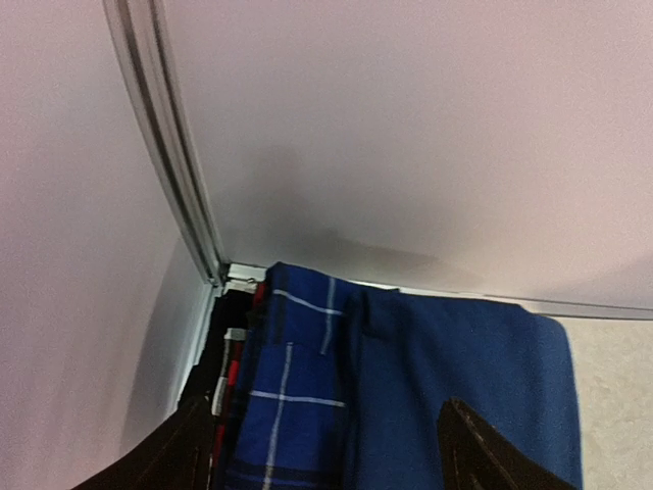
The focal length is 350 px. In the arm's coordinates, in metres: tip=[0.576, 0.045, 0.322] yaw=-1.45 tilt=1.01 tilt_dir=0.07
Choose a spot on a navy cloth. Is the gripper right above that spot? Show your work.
Navy cloth: pixel (415, 351)
Going straight down, the gripper lands at: (308, 430)
Offset right in the image ≈ 0.067 m
Offset up in the image ≈ 0.049 m
Image right, in the arm's axes = (cos(yaw), sin(yaw)) = (cos(-1.45), sin(-1.45)) = (0.121, -0.993)
Image up, in the arm's axes = (-sin(yaw), cos(yaw)) = (0.993, 0.121)
Move = offset right × image right + offset up × image up = 0.067 × (0.121, -0.993) + 0.049 × (0.993, 0.121) = (0.057, -0.061) m
New position = tip + move = (0.576, 0.045) + (0.057, -0.061) = (0.633, -0.016) m
Length of the move = √(0.057² + (-0.061)²) = 0.083 m
Lined up (within 0.02 m)? 0.083 ≥ 0.02, so no
